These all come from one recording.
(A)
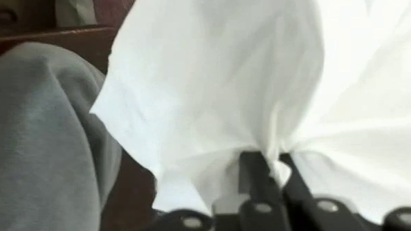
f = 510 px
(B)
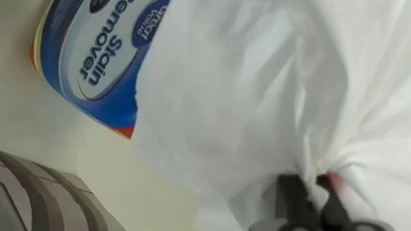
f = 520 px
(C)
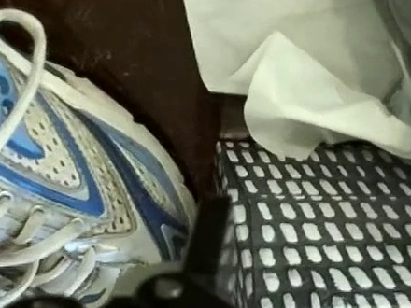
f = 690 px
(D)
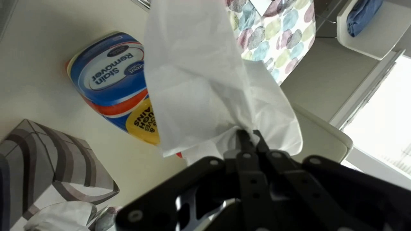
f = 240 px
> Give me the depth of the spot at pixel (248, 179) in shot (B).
Around 168 millimeters.
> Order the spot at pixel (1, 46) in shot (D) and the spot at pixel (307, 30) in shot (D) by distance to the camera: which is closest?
Should be the spot at pixel (1, 46) in shot (D).
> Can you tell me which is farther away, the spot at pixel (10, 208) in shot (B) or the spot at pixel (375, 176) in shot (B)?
The spot at pixel (10, 208) in shot (B), I'd say.
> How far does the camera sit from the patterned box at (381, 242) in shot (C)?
The depth is 258 millimeters.
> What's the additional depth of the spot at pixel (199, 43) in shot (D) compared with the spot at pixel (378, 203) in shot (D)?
Close to 67 millimeters.
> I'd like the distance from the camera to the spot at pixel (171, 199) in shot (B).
Close to 556 millimeters.
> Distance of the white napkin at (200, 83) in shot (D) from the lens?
167 millimeters from the camera.
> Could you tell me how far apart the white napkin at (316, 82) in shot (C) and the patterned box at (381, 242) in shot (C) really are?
Straight line: 83 millimeters.
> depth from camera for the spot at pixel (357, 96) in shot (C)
305 millimeters.
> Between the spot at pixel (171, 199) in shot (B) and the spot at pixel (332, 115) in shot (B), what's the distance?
Somewhere around 418 millimeters.
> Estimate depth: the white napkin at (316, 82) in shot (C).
I'd say 305 millimeters.
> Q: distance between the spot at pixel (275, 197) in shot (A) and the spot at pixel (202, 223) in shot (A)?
Looks like 26 millimeters.
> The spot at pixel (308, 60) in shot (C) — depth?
That's 305 millimeters.
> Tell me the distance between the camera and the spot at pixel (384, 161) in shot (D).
Around 1947 millimeters.
